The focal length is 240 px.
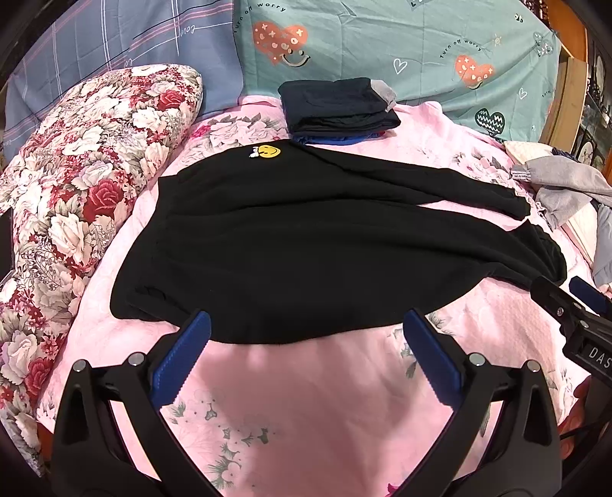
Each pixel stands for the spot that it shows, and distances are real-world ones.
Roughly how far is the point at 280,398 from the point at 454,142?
0.651 meters

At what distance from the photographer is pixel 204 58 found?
0.433 meters

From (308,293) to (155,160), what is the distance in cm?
36.7

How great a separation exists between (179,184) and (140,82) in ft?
1.050

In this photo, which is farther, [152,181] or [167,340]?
[152,181]

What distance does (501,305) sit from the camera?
0.713 feet

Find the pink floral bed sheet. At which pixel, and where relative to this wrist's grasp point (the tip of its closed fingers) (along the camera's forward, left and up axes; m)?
(325,401), offset (0.027, -0.016, -0.092)

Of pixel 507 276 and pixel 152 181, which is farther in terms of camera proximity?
pixel 152 181

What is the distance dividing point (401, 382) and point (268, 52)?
743 millimetres

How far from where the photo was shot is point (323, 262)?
25.2 cm

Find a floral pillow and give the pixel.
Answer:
(77, 184)

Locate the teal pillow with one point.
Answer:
(383, 46)

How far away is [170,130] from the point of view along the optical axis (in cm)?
38.0

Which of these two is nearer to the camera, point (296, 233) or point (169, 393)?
point (169, 393)

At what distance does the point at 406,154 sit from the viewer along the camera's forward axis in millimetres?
446

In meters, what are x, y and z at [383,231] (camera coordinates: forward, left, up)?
(0.278, -0.096, 0.015)

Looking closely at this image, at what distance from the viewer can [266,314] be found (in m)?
0.208

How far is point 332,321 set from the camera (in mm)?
207

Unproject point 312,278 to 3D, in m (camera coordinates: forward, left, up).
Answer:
(0.238, -0.007, -0.035)

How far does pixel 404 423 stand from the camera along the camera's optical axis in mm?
138
